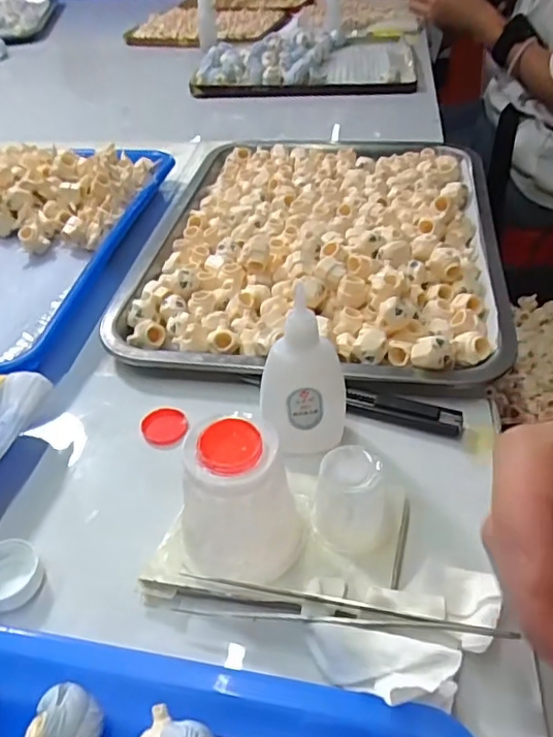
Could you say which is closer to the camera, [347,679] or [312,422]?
[347,679]

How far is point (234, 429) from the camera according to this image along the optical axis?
0.806 feet

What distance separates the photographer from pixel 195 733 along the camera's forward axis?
20.2 cm

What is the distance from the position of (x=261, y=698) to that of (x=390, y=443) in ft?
0.51

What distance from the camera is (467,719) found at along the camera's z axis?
223 mm

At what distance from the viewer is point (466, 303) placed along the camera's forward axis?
38.2cm

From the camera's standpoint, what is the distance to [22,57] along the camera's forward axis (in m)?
0.98

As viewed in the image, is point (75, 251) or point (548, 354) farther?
point (548, 354)

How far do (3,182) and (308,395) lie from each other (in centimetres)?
37.2

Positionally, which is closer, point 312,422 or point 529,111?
point 312,422

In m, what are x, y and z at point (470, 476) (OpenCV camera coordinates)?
(0.100, 0.055, 0.307)

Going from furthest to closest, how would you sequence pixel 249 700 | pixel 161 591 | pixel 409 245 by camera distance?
pixel 409 245 → pixel 161 591 → pixel 249 700

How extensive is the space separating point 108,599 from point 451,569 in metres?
0.15

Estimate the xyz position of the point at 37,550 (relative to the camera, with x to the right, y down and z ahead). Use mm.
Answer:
(-113, 86, 281)

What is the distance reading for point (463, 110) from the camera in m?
1.07

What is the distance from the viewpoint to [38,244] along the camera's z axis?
1.568ft

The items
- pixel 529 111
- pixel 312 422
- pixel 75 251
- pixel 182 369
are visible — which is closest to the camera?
pixel 312 422

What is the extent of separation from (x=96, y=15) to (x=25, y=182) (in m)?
0.83

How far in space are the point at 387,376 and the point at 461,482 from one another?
73 millimetres

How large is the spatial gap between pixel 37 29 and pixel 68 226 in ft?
2.54

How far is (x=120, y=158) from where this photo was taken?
0.56m

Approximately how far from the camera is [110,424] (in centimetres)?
34.7

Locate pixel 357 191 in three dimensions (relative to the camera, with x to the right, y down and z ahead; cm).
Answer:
(7.0, -15.2, 51.3)
